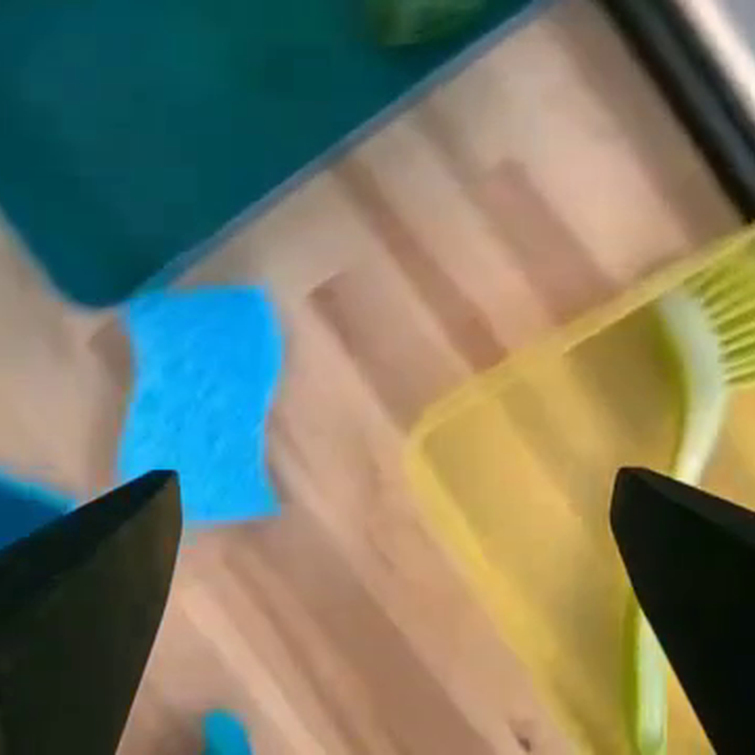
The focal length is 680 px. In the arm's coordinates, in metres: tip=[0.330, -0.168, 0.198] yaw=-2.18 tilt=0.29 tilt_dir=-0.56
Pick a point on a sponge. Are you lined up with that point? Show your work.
Sponge: pixel (196, 399)
Going straight down, the gripper lands at: (372, 389)
Offset right in the image ≈ -0.077 m
Offset up in the image ≈ -0.002 m
Image right, in the arm's axes = (cos(yaw), sin(yaw)) = (cos(-2.18), sin(-2.18)) = (-0.572, -0.820)
Image up, in the arm's axes = (-sin(yaw), cos(yaw)) = (0.820, -0.572)
Move = offset right * image right + offset up * image up = -0.077 * (-0.572, -0.820) + (-0.002) * (0.820, -0.572) = (0.042, 0.064) m
New position = tip + move = (0.330, -0.168) + (0.042, 0.064) = (0.372, -0.104) m
Length of the move = sqrt(0.042^2 + 0.064^2) = 0.077 m
Lined up (within 0.02 m)? 0.077 >= 0.02, so no
